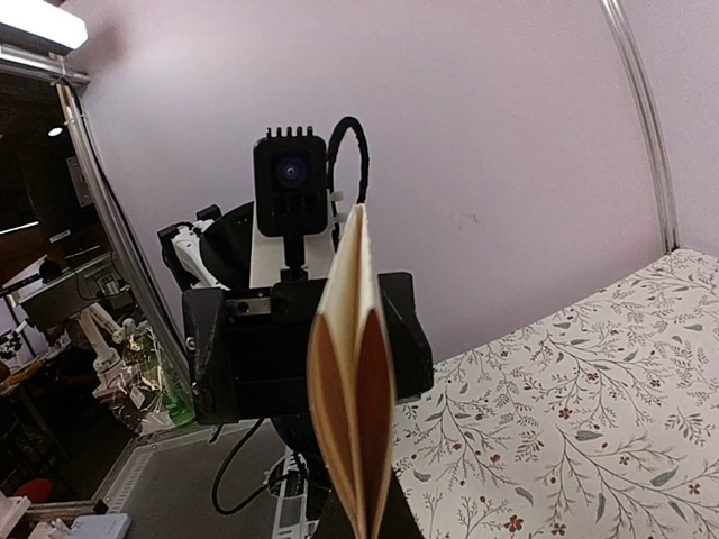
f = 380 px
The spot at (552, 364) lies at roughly 50 centimetres from the camera.
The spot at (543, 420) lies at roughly 41 centimetres from the camera.
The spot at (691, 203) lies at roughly 56 centimetres from the camera.
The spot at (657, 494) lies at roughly 24 centimetres from the camera.
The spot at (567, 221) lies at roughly 64 centimetres from the camera.
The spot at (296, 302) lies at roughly 18 centimetres from the camera.
